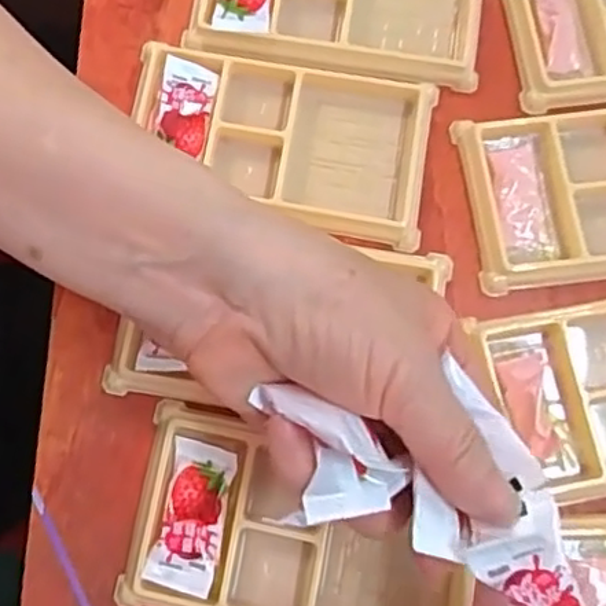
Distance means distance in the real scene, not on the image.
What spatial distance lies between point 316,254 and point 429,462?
7.6 cm

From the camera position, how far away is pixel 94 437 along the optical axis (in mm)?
330

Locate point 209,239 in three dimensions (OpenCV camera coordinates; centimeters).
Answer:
(-3.0, -2.0, 24.5)

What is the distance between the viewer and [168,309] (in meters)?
0.256

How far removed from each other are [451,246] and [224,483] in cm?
14.2

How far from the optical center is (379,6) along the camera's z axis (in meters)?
0.379

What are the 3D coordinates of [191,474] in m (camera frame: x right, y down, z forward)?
(-0.046, 0.069, 0.323)

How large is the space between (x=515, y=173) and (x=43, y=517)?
25.2 cm

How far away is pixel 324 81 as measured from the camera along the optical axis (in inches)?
14.03

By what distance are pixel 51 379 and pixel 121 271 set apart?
0.336 ft

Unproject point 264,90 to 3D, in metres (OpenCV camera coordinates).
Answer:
(-0.018, -0.100, 0.360)

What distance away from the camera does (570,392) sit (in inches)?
13.31

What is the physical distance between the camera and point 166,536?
31.3 centimetres

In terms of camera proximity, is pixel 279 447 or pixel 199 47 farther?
pixel 199 47

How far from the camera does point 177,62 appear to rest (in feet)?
1.146

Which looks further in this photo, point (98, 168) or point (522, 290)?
point (522, 290)

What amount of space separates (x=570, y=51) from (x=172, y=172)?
0.714 feet

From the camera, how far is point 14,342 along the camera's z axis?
0.540 metres

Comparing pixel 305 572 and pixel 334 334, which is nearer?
pixel 334 334

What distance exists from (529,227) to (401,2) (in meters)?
0.128

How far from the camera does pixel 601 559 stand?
13.12 inches
